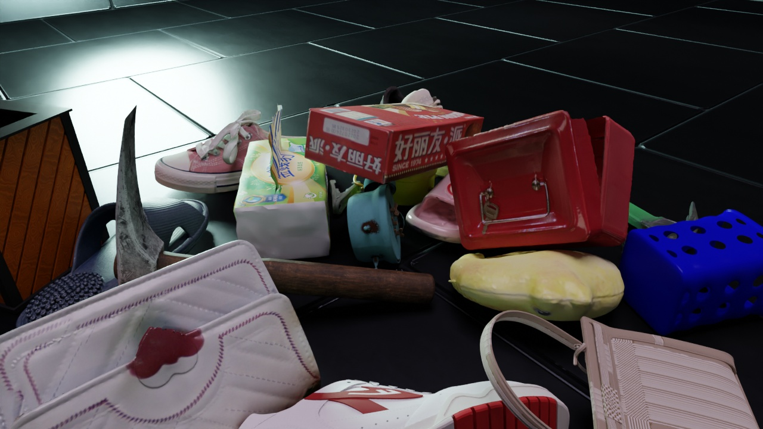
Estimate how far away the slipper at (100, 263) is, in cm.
59.8
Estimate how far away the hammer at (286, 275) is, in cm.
50.6
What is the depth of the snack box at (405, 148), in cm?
67.3
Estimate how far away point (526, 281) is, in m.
0.501
